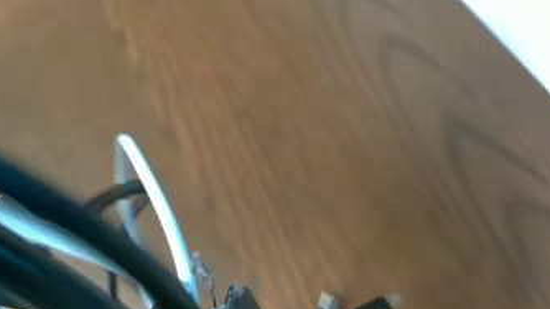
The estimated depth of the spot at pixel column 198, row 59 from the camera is 56.8 centimetres.
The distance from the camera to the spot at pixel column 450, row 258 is 48.6 centimetres.
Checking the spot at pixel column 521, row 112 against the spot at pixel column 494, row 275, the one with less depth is the spot at pixel column 494, row 275.
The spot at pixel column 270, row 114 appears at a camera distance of 54.2 centimetres.
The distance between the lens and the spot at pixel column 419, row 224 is 49.8 centimetres.
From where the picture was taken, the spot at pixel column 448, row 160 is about 52.9 centimetres away.
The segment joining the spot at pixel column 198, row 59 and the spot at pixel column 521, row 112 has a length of 32.4 centimetres.
